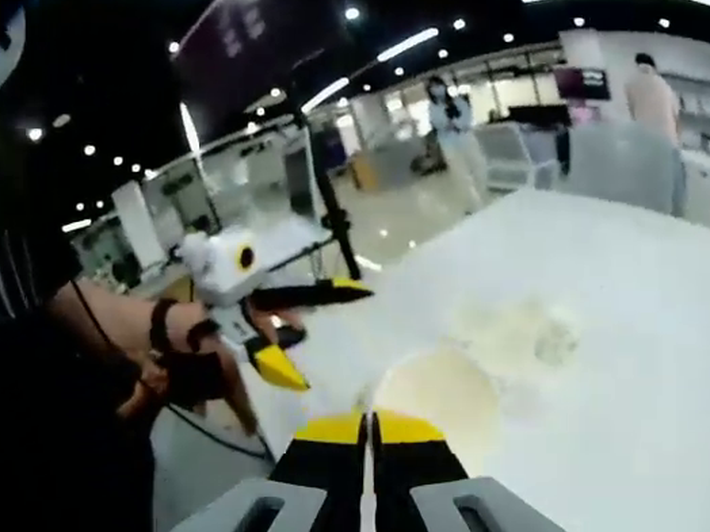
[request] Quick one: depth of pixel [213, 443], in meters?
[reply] Approximately 0.281 meters.
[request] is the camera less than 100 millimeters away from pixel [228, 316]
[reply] No.
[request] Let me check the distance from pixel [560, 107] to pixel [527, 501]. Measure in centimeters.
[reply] Approximately 536.3 centimeters.
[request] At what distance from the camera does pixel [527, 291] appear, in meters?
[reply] Approximately 0.483 meters.
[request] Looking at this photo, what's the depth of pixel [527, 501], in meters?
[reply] Approximately 0.178 meters.
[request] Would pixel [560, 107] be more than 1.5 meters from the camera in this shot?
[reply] Yes.
